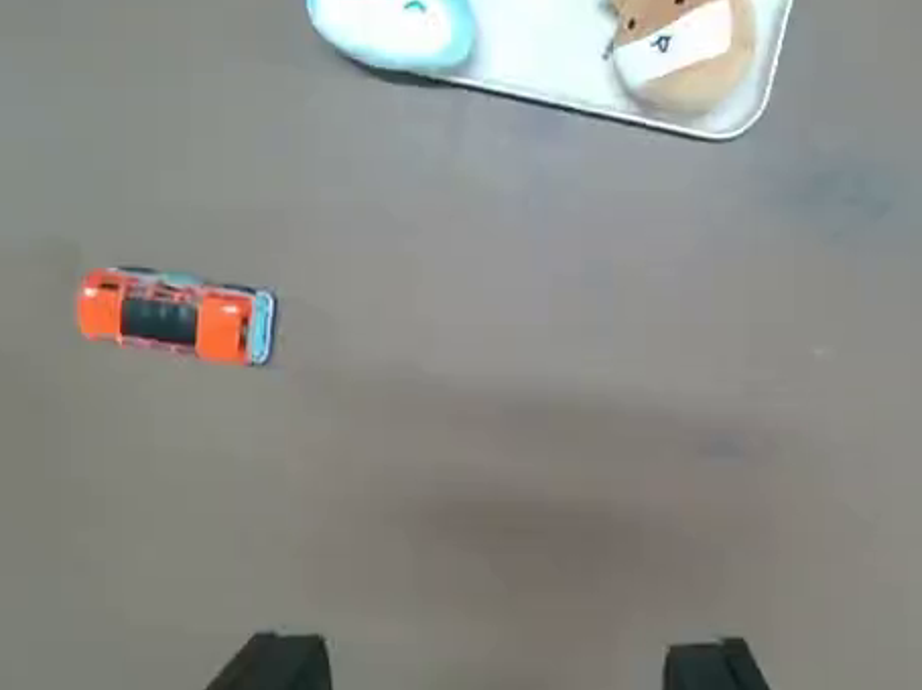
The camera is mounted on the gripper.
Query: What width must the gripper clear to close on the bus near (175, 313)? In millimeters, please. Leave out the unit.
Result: 50
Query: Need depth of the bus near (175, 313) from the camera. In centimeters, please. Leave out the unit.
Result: 50.9
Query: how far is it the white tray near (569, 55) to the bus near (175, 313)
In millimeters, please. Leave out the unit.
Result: 314
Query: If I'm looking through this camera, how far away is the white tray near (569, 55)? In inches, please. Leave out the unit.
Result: 21.0
